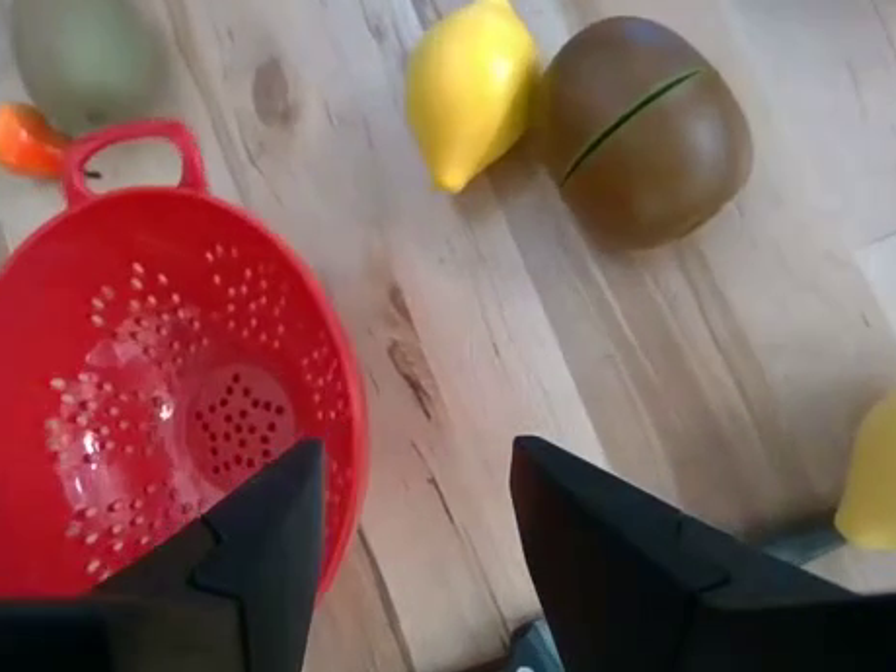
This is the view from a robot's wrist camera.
Q: Which way would a fan aimed from the brown oval fruit at (639, 129) at the red colander at (154, 363) push the air, right or left as seen by the camera?
A: Left.
Q: If a divider were set up midway between the yellow fruit at (476, 55) and the brown oval fruit at (639, 129), which compartment would the brown oval fruit at (639, 129) end up in, from the camera's view: left or right?
A: Right.
Q: Mirror the photo across its vertical centre line. From the red colander at (154, 363), which way is the yellow fruit at (476, 55) now, left or right?
A: Left.
Q: Ranking the objects by how close they appear to the image's bottom edge, closest first, does the red colander at (154, 363) rank above the brown oval fruit at (639, 129)?
A: Yes.
Q: In a Cartesian frame with y pointing up over the image, would subtracting the y of the brown oval fruit at (639, 129) from the y of the red colander at (154, 363) give a positive or negative number?
A: Negative.
